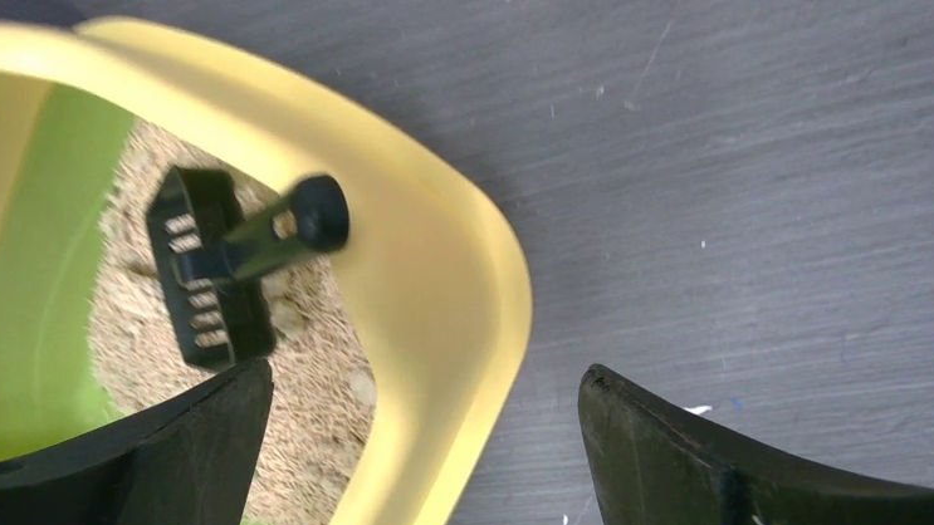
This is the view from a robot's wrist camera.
Q: Which side should I shove the black slotted plastic scoop @ [218, 250] from, left or right, so it slides out of the frame across the more distant side edge?
A: left
Q: Which way does the black slotted plastic scoop @ [218, 250] travel if it's shoved outward, away from the photo's middle, left or right?
A: left
